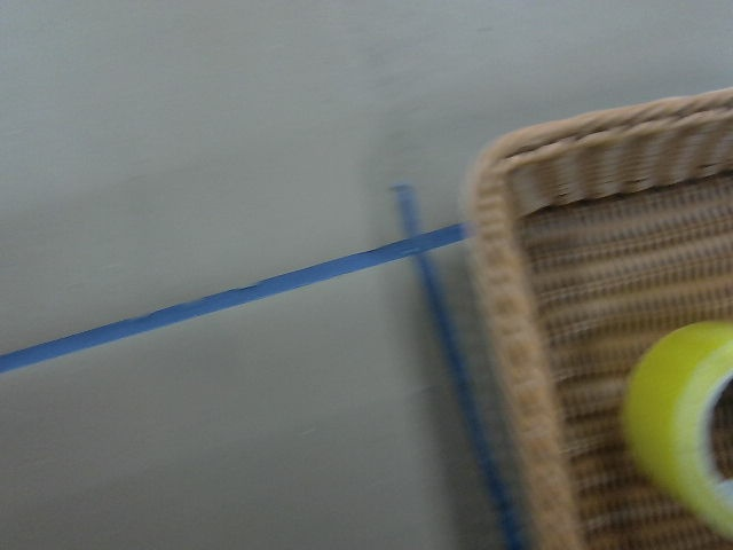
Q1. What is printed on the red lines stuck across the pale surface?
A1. The lines are blue, with no visible print.

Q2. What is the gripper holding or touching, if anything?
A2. No gripper is visible in the photo, so nothing can be seen being held or touched.

Q3. Point (269, 209) — depth?
A3. 0.299m

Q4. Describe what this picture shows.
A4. A woven tan basket with a yellow ring-shaped roll inside sits on a pale grey surface marked with crossing blue strips.

Q5. Could you check if the tape @ (670, 418) is closer to the camera than 0.1m? Reply YES or NO.
A5. NO

